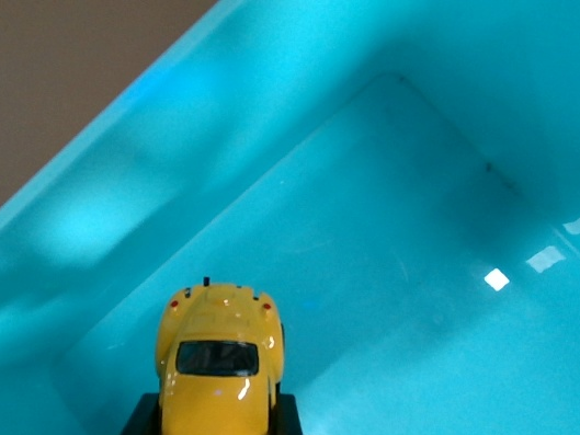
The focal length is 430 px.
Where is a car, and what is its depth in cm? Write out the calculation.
Location: (219, 347)
Endpoints: (159, 401), (275, 403)
Size in the image = √((275 − 159)² + (403 − 401)²) = 116 px
True size ≈ 3.8 cm
Depth = focal length × true size / size in the image = 430 × 3.8 / 116 = 14.1 cm
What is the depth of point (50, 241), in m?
0.12
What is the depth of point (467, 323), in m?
0.18
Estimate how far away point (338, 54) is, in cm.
14.8
